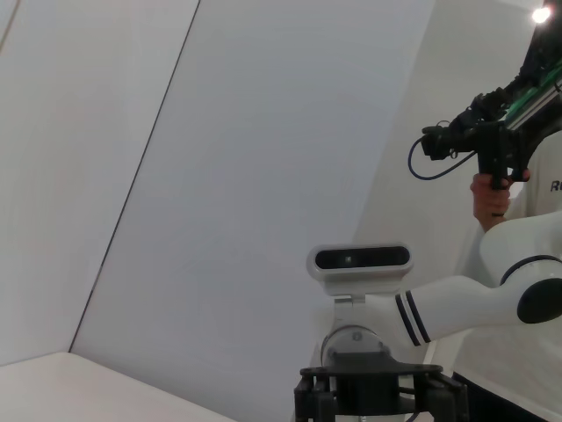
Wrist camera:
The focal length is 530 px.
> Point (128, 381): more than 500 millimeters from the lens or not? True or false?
true
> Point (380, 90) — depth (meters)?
about 0.932 meters
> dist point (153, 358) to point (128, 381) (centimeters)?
about 6.7 centimeters
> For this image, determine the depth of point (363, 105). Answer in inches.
about 36.6 inches
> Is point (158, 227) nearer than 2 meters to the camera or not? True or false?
true
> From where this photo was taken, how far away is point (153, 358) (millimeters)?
about 886 millimeters
